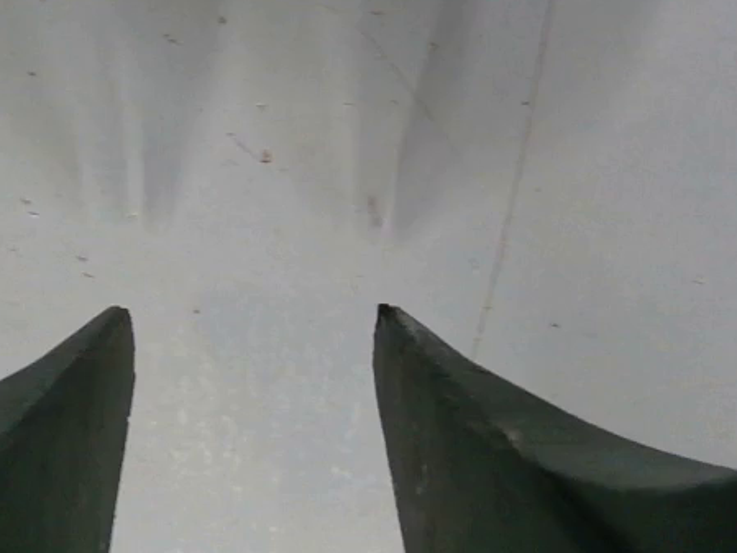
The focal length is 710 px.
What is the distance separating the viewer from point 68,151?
146 mm

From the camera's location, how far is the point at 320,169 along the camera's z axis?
152 millimetres

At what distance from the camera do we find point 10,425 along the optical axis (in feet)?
0.257

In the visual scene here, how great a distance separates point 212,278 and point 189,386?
0.032 meters

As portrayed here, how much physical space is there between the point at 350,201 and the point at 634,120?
2.37 inches

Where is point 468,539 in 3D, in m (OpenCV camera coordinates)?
(0.012, 0.032, 0.090)

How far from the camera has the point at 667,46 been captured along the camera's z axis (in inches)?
5.77

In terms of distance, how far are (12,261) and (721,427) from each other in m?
0.179

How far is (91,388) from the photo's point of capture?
4.06 inches

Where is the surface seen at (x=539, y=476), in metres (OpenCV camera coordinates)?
(0.015, 0.018, 0.069)

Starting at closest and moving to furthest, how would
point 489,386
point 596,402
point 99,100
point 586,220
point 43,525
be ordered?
1. point 43,525
2. point 489,386
3. point 99,100
4. point 586,220
5. point 596,402

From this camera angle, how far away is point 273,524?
0.200 m

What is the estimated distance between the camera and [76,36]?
0.134 meters

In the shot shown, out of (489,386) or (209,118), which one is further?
(209,118)

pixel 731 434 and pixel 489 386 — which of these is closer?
pixel 489 386

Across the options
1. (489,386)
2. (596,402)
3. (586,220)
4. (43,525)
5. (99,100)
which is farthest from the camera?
(596,402)

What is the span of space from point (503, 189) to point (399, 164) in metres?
0.023

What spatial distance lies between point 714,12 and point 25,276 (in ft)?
0.514

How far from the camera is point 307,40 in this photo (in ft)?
0.457

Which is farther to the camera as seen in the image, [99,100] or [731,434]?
[731,434]

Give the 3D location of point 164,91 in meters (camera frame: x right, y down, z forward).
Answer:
(-0.043, -0.039, 0.141)

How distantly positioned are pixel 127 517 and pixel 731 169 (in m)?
0.174

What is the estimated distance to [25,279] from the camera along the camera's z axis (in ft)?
0.522
